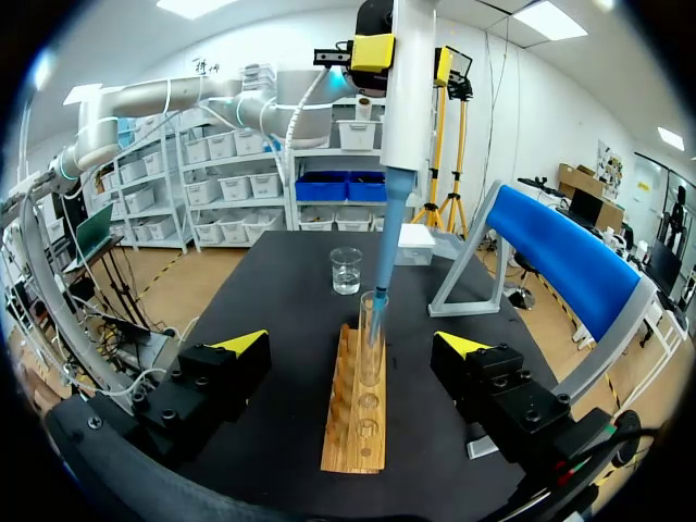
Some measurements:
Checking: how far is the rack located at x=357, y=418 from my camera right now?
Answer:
About 0.18 m
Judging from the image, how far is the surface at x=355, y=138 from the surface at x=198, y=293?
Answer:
About 1.76 m
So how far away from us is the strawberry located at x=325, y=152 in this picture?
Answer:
I can't find the strawberry in this picture.
